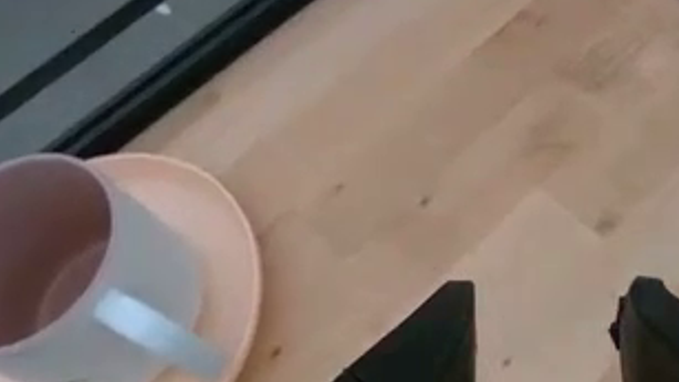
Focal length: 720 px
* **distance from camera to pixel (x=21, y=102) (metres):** 1.79
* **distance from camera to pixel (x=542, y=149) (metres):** 0.38
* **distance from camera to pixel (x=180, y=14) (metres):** 1.79
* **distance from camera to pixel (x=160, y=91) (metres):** 0.46
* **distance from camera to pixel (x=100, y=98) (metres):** 1.72
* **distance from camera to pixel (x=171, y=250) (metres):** 0.37
